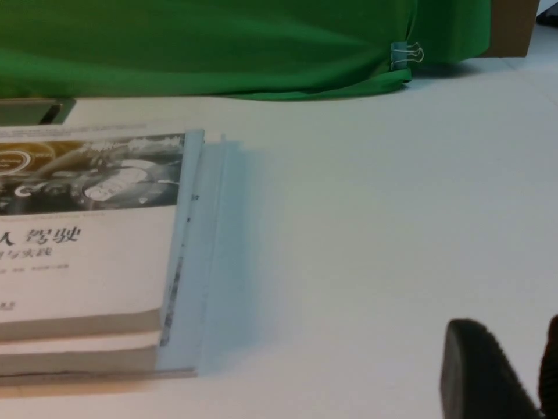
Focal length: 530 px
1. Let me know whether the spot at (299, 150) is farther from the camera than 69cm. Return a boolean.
false
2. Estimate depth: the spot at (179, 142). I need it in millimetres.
361mm
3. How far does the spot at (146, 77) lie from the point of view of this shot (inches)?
20.0in
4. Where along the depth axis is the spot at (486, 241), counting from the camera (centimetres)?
31.7cm
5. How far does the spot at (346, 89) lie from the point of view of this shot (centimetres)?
51.1cm
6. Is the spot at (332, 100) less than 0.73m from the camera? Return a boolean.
true
